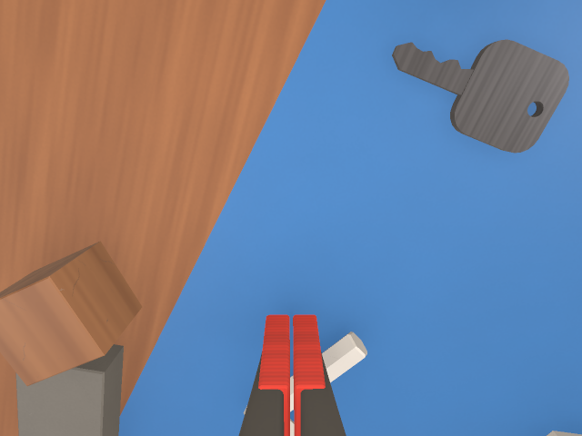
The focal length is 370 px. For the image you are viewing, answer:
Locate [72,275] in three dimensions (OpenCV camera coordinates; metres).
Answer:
(-0.057, 0.015, 0.096)

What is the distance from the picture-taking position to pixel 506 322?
11.7 centimetres

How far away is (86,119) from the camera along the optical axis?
10.2cm

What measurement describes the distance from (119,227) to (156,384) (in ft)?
0.19

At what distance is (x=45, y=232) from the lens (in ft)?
0.37

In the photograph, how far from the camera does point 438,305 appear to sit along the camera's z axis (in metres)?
0.12

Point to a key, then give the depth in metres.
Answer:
[495,91], 0.094 metres

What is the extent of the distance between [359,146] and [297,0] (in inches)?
1.57

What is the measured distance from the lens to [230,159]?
0.341 ft

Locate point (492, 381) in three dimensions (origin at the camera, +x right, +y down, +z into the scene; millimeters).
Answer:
(67, 55, 123)

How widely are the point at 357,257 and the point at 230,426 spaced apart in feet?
0.26

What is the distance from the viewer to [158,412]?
0.13 meters

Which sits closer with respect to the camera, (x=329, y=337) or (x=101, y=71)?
(x=101, y=71)

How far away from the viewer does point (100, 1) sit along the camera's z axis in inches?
3.66

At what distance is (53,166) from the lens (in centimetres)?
10.6

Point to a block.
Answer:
(74, 400)

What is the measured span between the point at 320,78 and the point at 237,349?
0.09 meters

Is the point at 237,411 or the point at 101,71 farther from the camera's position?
the point at 237,411
